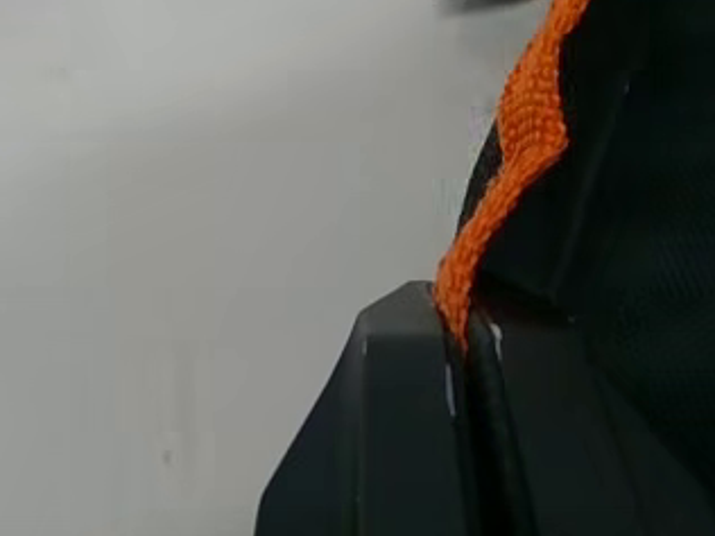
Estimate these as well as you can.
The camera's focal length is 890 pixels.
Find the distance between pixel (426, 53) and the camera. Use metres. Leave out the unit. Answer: 0.149
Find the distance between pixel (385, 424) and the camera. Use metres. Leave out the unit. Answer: 0.065
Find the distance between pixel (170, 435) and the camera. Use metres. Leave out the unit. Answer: 0.130
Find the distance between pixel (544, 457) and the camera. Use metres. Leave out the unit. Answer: 0.062
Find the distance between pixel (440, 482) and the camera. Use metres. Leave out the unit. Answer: 0.061
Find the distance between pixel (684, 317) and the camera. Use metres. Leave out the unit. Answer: 0.115
